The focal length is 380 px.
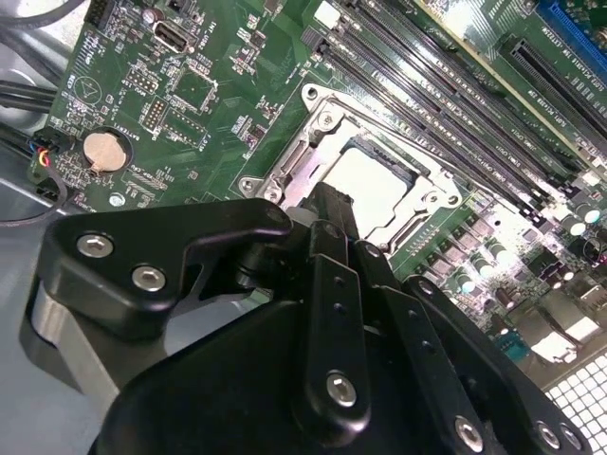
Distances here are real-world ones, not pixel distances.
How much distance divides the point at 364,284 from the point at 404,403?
0.04 m

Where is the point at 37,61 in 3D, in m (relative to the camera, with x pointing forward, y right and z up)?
(0.182, -0.130, 0.081)

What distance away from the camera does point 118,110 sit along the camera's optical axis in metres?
0.18

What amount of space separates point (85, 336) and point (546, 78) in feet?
0.65

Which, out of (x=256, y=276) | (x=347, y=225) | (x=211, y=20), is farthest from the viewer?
(x=211, y=20)

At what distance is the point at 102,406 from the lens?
0.06m

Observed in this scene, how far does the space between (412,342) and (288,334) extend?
2.7 cm

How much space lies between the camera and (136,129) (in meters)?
0.18

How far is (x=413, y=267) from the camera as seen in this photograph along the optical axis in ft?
0.74

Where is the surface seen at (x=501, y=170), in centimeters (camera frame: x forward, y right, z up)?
(19.3, 10.3, 2.9)

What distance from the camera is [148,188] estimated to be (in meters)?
0.20

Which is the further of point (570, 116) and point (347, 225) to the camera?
point (570, 116)

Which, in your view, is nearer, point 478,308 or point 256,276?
point 256,276

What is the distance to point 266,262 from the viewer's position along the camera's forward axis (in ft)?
0.36

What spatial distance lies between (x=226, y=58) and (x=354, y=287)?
12.7cm

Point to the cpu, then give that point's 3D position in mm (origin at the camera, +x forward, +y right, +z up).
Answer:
(377, 177), at (189, 38, 24)

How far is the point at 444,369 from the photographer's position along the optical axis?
7.9 cm

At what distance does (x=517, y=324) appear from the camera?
0.24 m
